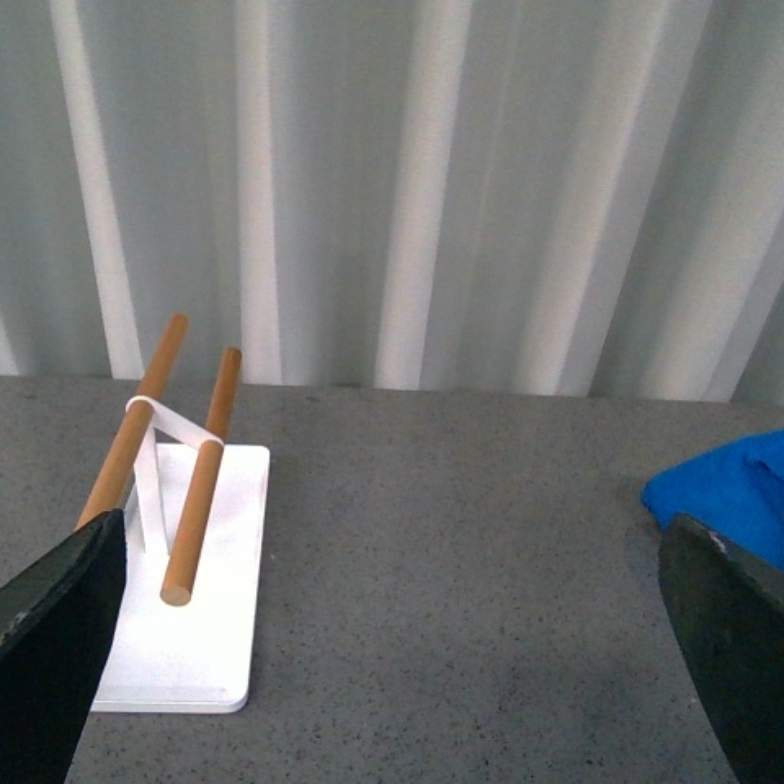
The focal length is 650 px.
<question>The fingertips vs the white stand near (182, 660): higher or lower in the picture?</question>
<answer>Higher.</answer>
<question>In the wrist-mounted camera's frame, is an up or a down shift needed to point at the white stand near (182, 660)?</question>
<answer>Down.</answer>
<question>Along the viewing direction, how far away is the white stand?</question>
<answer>0.398 meters.</answer>
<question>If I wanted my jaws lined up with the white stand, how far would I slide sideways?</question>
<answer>0.098 meters left.</answer>
